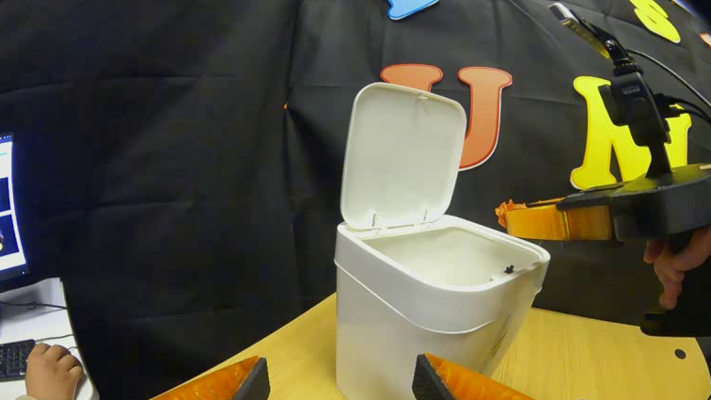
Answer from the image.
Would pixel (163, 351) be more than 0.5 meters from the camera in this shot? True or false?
true
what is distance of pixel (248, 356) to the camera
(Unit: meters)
roughly 0.408 meters
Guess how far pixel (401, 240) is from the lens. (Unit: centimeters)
roughly 37.9 centimeters
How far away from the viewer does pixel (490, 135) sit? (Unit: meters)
roughly 0.614 meters
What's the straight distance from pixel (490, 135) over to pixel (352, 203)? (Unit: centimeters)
roughly 44.5 centimeters
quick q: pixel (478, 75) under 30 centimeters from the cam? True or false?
false
